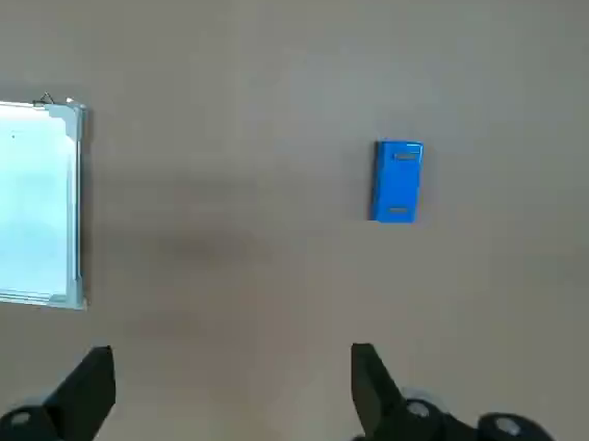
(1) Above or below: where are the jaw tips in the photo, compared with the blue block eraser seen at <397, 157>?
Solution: below
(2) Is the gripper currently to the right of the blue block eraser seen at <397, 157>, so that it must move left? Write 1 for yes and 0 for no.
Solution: 0
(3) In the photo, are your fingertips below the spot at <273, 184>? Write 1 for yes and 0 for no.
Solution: 1
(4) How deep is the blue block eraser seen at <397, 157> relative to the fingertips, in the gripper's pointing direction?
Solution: about 38.1 centimeters
